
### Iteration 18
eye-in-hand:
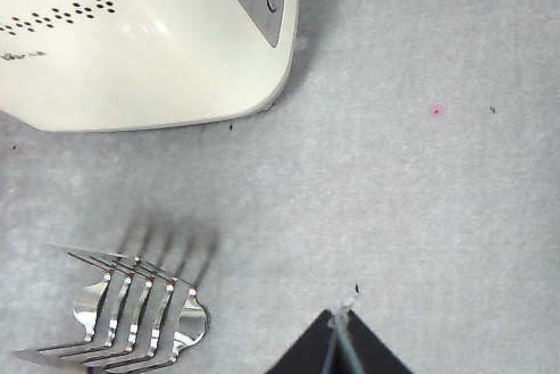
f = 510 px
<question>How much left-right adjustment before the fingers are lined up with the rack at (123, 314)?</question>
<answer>16.2 cm to the left</answer>

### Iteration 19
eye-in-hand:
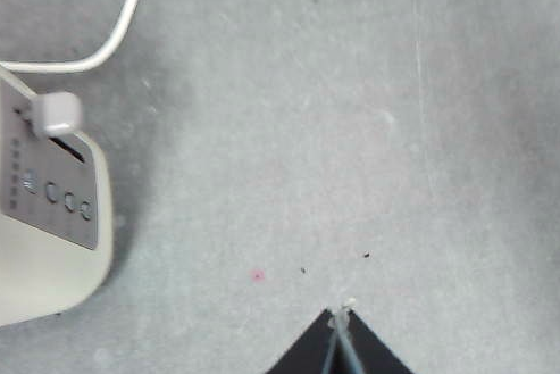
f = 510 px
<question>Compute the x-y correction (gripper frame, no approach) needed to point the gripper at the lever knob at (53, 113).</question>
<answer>17.1 cm to the left, 2.2 cm up</answer>

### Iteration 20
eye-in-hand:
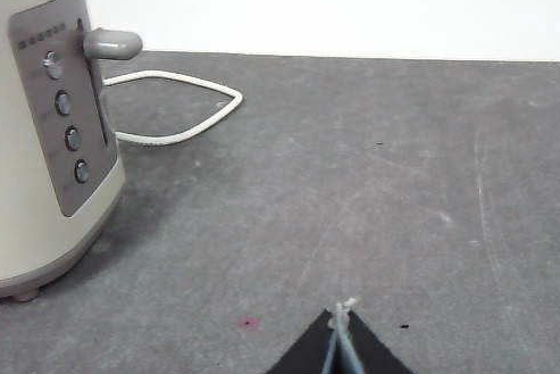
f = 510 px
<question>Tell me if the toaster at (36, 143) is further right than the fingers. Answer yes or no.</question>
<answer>no</answer>
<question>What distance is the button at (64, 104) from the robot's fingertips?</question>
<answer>approximately 22.9 cm</answer>
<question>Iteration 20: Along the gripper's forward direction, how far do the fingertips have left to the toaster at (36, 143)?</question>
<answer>approximately 14.1 cm</answer>
